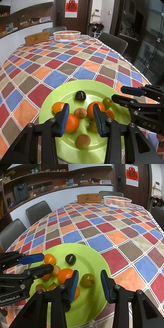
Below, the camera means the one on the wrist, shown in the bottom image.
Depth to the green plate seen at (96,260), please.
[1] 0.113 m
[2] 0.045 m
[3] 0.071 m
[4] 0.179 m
[4]
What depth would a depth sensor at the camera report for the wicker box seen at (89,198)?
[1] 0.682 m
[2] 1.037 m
[1]
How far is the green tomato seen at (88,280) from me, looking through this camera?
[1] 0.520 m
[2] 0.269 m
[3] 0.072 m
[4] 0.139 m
[4]
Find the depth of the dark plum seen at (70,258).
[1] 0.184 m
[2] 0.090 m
[1]
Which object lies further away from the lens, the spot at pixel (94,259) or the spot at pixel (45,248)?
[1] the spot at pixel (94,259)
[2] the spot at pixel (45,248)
[2]
